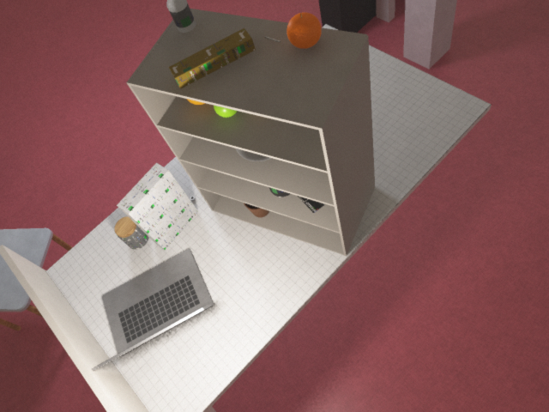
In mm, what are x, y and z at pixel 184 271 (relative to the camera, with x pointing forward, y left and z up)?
(1581, 306, -222)

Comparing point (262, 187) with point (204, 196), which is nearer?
point (262, 187)

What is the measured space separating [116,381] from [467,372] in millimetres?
1537

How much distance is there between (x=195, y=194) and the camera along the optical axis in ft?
5.725

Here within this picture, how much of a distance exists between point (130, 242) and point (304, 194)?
703mm

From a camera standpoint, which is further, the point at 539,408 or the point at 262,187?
the point at 539,408

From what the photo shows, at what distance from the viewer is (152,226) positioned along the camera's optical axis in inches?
60.47

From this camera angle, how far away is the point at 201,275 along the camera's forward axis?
1.562 meters

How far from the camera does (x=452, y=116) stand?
5.504 ft

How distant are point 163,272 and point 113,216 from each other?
34.6 centimetres

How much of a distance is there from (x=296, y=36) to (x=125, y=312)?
3.436 feet

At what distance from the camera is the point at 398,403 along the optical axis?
6.881 feet

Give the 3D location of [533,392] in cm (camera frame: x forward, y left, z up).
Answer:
(201.1, -111.4, -80.4)

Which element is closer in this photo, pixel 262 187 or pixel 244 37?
pixel 244 37

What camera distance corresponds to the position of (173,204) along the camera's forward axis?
1.573 metres

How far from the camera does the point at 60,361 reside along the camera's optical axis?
2.540m

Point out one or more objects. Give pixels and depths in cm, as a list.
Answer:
- box [212, 57]: 106.6 cm
- jar [130, 233]: 159.2 cm
- laptop [155, 302]: 154.5 cm

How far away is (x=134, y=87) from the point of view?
115.8cm
